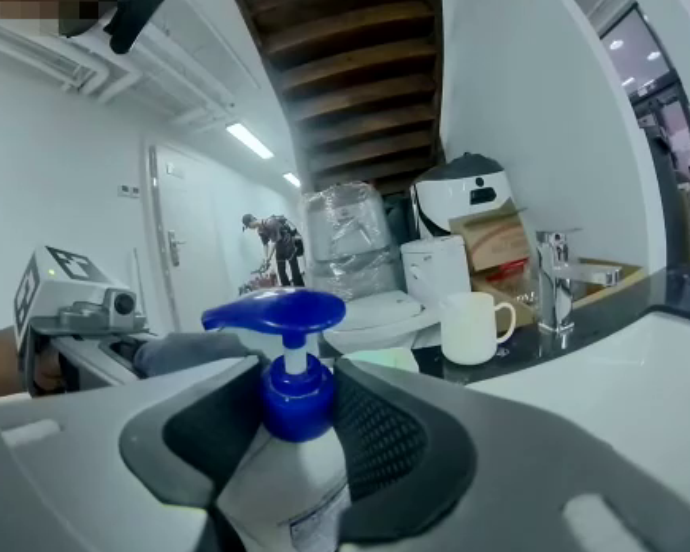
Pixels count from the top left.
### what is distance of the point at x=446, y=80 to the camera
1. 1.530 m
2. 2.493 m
1.

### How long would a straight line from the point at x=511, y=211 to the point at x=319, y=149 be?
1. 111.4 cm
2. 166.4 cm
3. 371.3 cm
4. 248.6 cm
2.

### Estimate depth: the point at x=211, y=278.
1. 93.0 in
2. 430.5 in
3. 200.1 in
1.

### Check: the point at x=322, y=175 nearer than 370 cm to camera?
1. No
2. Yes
2.

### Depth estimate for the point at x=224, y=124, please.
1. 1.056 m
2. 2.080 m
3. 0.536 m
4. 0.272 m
2.

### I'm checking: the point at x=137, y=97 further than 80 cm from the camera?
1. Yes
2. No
1.

